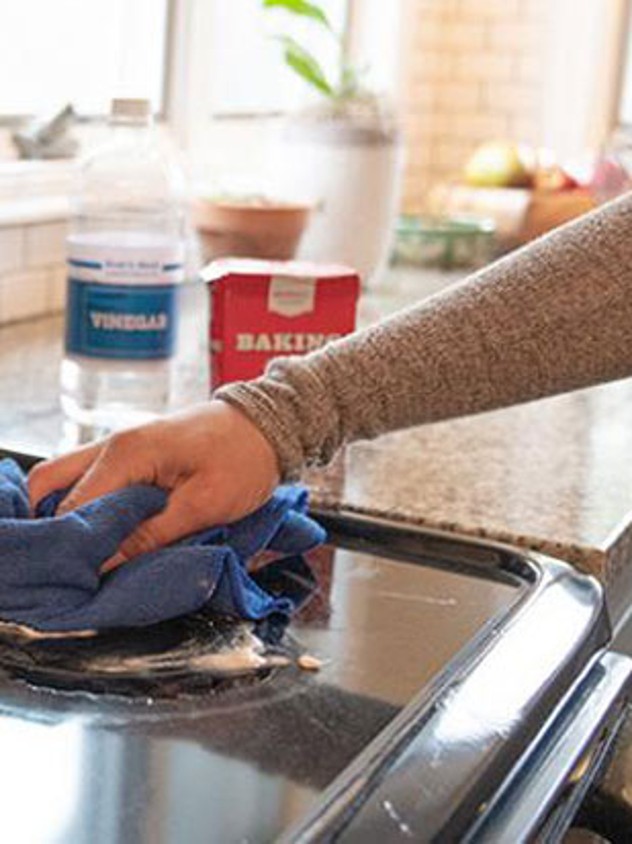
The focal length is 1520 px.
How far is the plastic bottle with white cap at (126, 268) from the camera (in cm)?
121.7
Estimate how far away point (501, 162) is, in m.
2.414
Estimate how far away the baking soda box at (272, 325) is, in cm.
111.9
